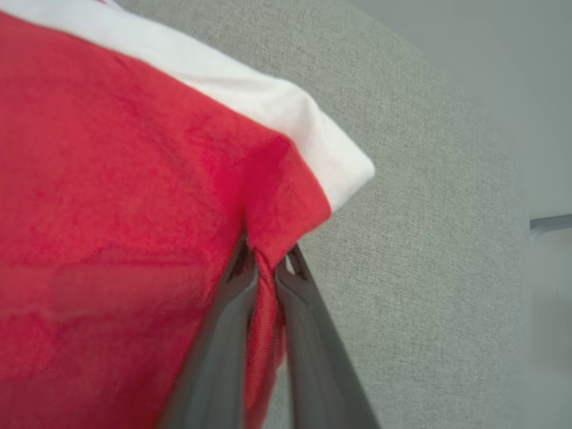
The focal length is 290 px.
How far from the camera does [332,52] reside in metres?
0.200

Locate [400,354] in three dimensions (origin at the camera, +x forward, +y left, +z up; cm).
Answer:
(18.4, -6.8, -8.4)

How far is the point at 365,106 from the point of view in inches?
7.94

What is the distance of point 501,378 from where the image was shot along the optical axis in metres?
0.228

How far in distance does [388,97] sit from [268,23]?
0.319ft

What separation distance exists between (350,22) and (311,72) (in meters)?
0.072

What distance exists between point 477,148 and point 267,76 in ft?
0.624

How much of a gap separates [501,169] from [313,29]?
0.202m

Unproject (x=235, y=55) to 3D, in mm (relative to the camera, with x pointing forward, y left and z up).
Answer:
(161, 28, 88)

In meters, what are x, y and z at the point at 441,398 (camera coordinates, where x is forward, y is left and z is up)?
(0.196, -0.100, -0.118)

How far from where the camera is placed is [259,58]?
0.168 m

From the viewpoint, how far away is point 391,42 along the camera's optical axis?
23.9 centimetres

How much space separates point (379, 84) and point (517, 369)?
0.800 feet

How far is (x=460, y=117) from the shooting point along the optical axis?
255mm

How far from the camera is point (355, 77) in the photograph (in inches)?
8.04

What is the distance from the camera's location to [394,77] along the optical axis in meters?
0.226

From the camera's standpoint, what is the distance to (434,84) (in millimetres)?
251
